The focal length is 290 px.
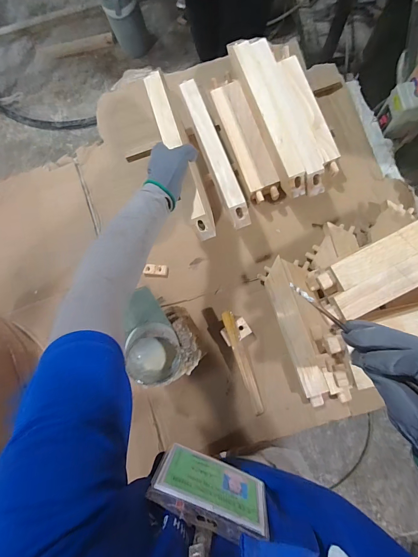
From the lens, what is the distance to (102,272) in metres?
0.328

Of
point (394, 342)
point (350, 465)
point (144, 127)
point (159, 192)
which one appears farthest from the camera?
point (350, 465)

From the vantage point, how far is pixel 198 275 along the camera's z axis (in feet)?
2.044

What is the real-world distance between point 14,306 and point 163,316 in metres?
0.407

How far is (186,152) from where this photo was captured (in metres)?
0.457

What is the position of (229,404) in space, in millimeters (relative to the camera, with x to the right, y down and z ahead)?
(41, 257, 600)

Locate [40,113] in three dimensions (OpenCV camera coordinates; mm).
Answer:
(-889, -871, 1553)

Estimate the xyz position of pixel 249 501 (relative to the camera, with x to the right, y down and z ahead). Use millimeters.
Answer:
(36, 195, 257)

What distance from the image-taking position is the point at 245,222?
1.713 ft

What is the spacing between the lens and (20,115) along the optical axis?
1.558 metres

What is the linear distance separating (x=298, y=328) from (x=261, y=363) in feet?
0.351

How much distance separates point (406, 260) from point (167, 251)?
43.1 centimetres

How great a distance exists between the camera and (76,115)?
152.1 centimetres

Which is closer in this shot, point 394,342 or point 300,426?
point 394,342

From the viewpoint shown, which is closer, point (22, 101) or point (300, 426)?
point (300, 426)

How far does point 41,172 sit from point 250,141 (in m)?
0.485

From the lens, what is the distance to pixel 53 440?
203 millimetres

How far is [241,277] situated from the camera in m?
0.613

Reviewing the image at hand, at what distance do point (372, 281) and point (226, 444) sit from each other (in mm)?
422

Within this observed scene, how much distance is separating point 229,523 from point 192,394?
38.3 centimetres

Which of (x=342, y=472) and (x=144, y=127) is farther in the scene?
(x=342, y=472)

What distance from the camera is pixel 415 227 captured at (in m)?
0.444

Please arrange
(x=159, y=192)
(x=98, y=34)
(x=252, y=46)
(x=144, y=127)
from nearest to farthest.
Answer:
(x=159, y=192) < (x=252, y=46) < (x=144, y=127) < (x=98, y=34)
